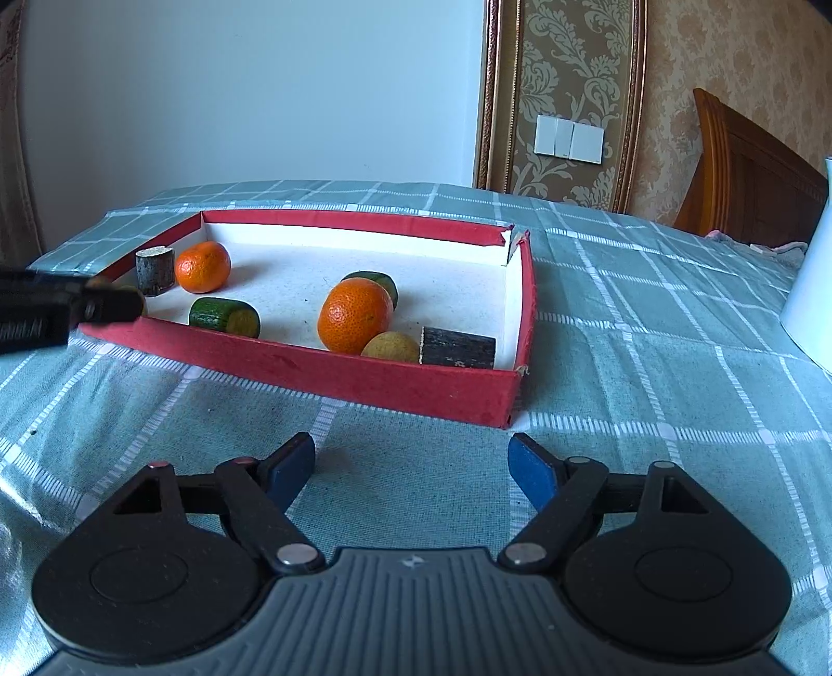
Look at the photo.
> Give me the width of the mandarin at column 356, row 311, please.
43 mm
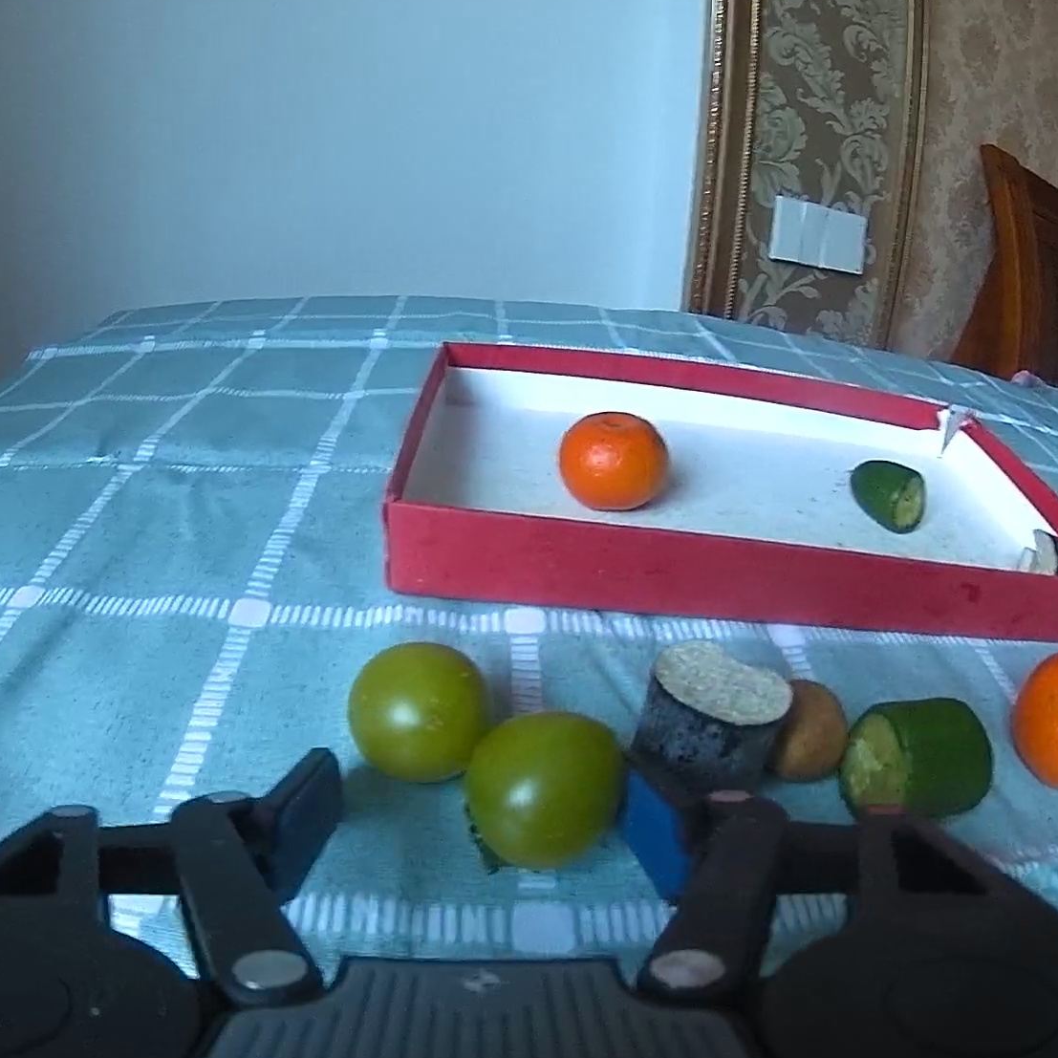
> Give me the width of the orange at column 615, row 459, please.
44 mm
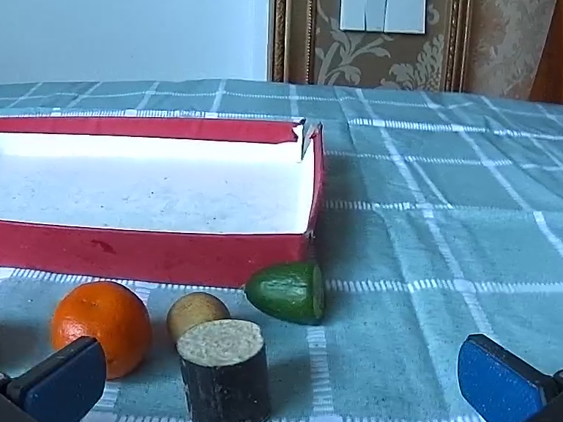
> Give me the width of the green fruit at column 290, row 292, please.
27 mm
